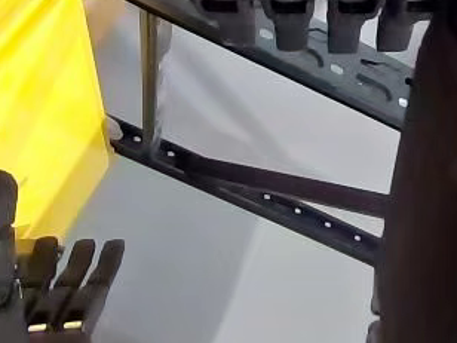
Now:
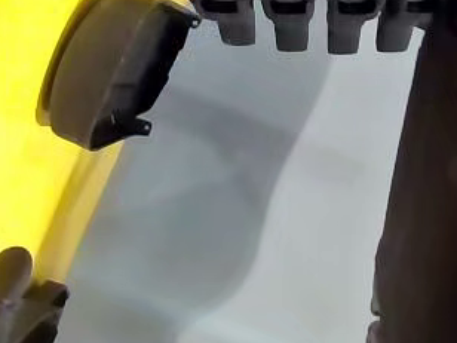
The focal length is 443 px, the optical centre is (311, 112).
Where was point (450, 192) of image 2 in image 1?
on the gripper
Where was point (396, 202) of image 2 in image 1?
on the gripper
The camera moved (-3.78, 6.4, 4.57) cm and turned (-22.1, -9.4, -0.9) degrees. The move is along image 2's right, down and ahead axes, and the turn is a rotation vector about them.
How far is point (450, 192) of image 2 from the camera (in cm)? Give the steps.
In image 1: it moves with the camera, so can't triangulate
Depth ≈ 5.2 cm
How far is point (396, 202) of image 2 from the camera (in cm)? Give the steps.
In image 1: it moves with the camera, so can't triangulate
Depth ≈ 6.3 cm
